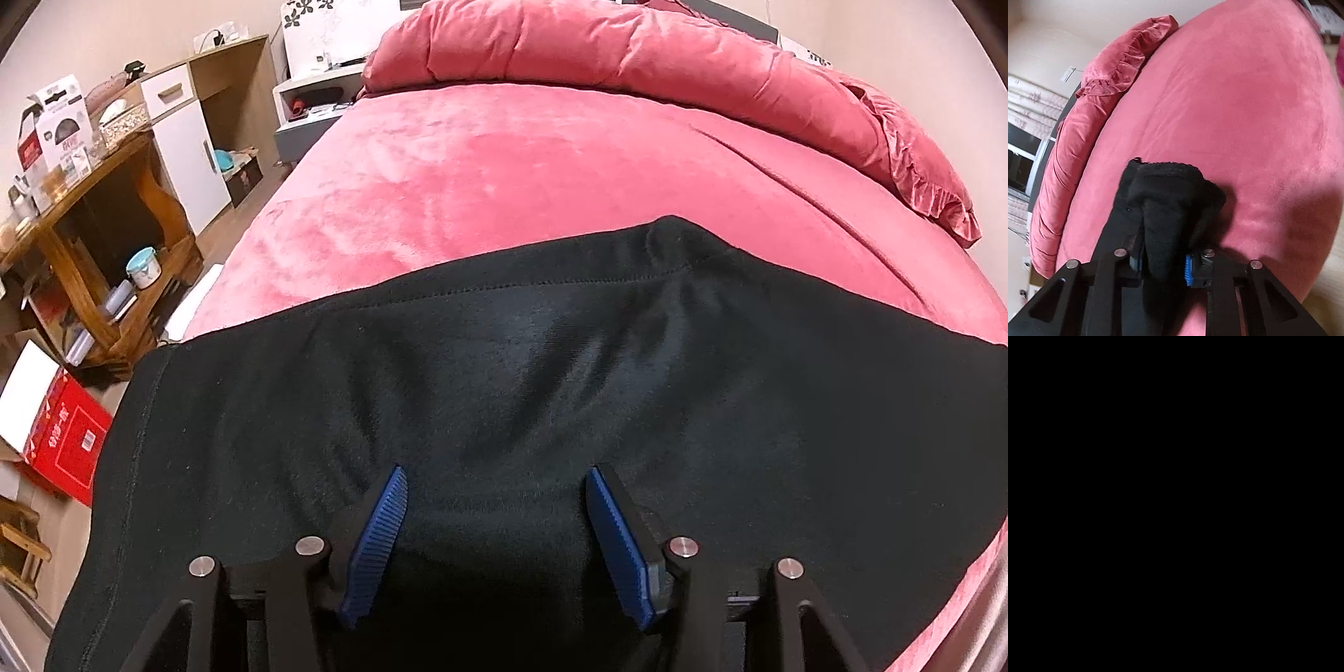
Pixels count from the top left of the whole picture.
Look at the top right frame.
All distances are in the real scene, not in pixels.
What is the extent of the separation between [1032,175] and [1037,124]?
701 mm

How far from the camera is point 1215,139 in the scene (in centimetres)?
13.9

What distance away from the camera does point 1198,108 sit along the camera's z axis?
175mm

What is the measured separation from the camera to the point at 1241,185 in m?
0.106

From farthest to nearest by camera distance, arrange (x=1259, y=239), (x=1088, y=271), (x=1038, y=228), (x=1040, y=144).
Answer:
(x=1040, y=144)
(x=1038, y=228)
(x=1259, y=239)
(x=1088, y=271)

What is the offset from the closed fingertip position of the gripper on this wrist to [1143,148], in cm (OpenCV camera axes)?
(-4.0, -7.6, 11.2)

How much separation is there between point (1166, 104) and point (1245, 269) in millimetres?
240

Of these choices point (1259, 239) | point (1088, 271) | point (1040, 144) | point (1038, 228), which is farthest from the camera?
point (1040, 144)

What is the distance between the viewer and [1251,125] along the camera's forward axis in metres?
0.116

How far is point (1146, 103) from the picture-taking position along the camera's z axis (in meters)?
0.317

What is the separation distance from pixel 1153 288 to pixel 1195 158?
0.376 feet

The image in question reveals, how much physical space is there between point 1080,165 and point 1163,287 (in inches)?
27.14

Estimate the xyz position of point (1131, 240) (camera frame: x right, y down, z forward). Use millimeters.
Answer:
(-24, 41, 81)

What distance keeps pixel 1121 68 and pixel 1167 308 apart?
0.722m

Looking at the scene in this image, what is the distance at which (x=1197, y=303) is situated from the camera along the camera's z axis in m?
0.084

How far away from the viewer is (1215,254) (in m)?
0.076

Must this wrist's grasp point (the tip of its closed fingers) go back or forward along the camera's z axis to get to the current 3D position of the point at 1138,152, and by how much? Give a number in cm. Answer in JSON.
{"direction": "forward", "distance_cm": 11.9}

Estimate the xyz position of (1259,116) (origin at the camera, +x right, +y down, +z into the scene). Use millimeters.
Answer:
(68, -43, 113)

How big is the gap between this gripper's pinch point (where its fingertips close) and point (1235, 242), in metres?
0.060

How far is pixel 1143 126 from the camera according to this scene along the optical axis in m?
0.274

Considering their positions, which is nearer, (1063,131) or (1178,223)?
(1178,223)

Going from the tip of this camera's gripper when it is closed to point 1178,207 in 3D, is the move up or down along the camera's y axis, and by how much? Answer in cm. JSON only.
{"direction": "up", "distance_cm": 2.5}

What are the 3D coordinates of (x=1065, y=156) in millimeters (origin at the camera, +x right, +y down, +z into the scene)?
(-485, -59, 581)

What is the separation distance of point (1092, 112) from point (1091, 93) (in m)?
0.095

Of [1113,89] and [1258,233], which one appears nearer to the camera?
[1258,233]

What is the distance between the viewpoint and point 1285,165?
0.086 metres
